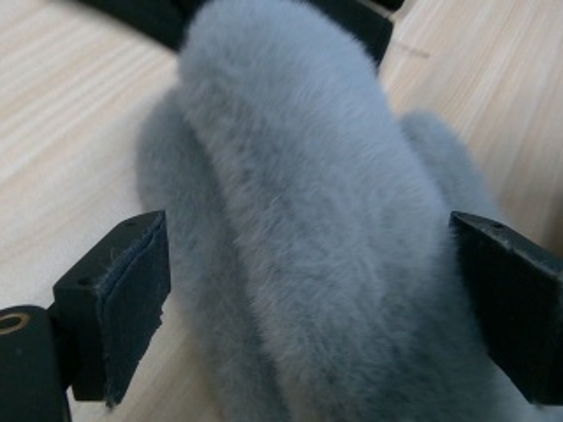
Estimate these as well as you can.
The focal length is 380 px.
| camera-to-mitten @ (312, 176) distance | 3.4in. |
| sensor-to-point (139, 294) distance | 3.1in. |
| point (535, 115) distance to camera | 9.5in. |
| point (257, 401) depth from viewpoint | 4.6in. |
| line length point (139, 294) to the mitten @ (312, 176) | 1.8in. |
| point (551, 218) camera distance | 8.2in. |
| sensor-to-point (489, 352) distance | 3.3in. |
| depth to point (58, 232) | 5.6in. |
